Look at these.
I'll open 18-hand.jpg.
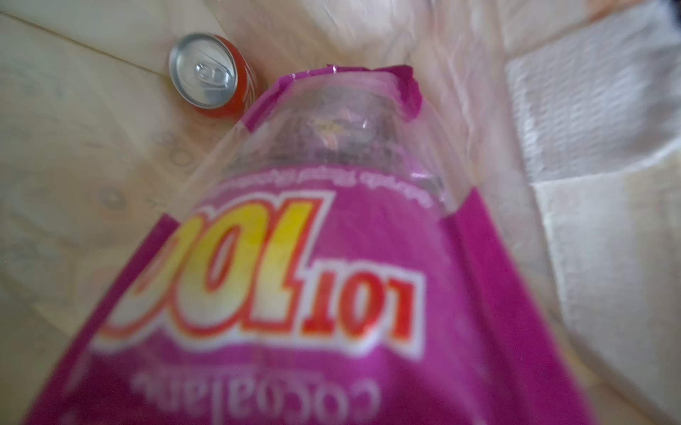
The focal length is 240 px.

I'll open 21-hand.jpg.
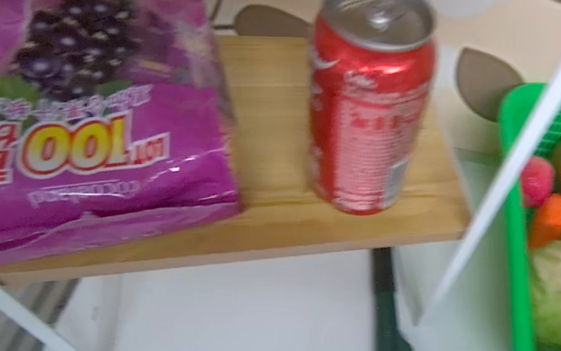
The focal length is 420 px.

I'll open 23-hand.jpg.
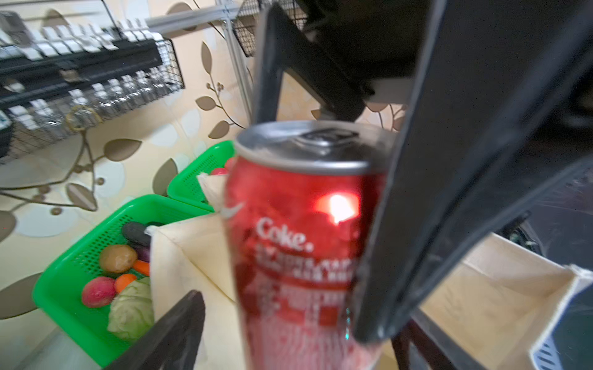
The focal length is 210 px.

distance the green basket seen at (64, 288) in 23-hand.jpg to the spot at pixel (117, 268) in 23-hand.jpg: 89 millimeters
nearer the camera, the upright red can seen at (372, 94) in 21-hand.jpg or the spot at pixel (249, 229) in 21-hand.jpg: the upright red can seen at (372, 94) in 21-hand.jpg
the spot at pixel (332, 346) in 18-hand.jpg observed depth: 59 millimeters
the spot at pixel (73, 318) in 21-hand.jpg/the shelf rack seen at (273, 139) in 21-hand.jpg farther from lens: the spot at pixel (73, 318) in 21-hand.jpg
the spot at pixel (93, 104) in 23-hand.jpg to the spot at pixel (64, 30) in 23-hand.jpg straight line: 88 millimeters
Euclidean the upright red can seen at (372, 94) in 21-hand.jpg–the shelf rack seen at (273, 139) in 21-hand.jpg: 130 millimeters
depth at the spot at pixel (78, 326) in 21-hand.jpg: 413 millimeters
